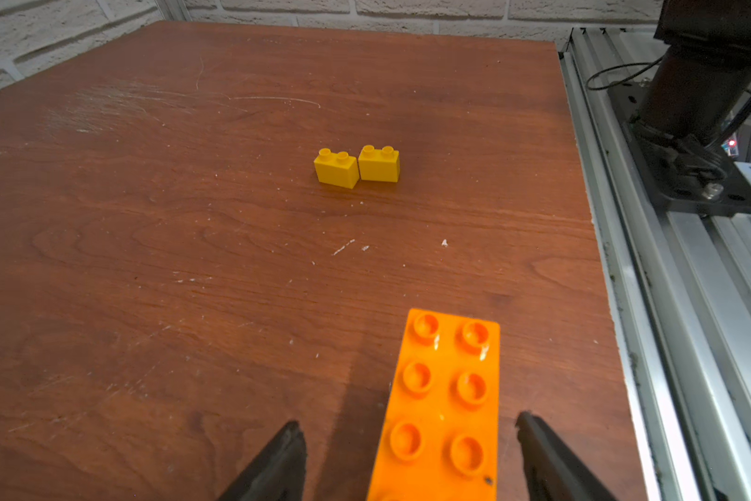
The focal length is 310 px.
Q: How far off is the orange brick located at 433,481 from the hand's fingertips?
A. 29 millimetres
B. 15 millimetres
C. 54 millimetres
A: B
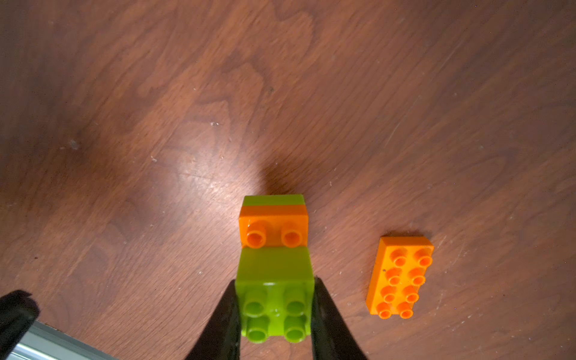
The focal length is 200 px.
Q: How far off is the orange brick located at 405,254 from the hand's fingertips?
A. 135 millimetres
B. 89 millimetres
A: B
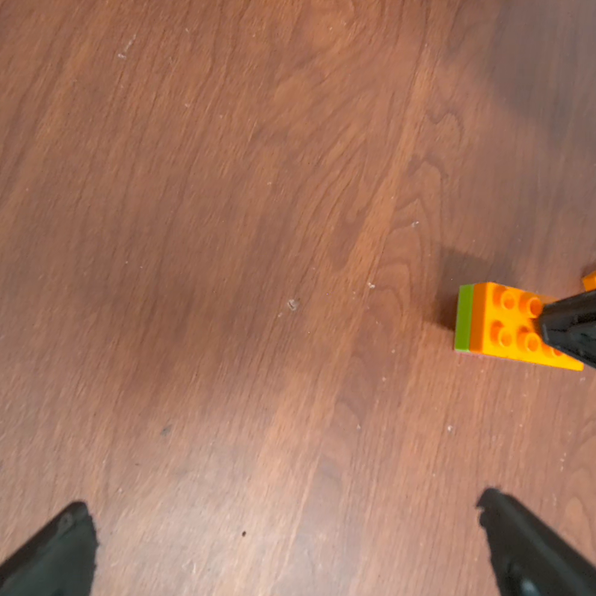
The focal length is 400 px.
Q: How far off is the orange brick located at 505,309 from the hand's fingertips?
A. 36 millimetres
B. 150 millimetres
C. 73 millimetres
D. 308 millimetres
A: B
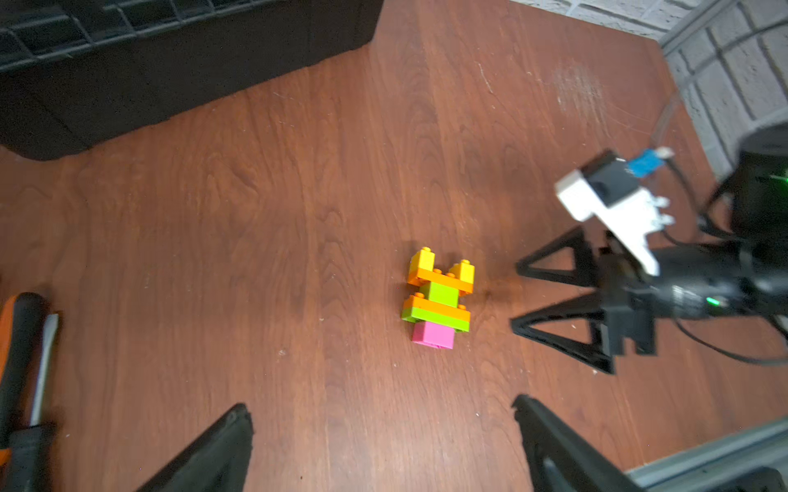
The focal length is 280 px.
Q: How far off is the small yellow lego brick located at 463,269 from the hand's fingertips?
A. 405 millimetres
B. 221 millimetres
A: B
